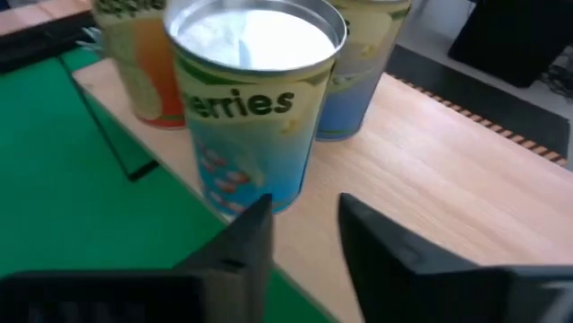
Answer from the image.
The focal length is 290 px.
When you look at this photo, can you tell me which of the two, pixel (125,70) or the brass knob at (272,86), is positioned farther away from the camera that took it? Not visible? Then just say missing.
missing
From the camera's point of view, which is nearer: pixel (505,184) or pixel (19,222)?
Pixel (505,184)
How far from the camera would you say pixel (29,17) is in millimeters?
510 millimetres
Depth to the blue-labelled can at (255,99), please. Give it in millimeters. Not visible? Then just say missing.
99 millimetres
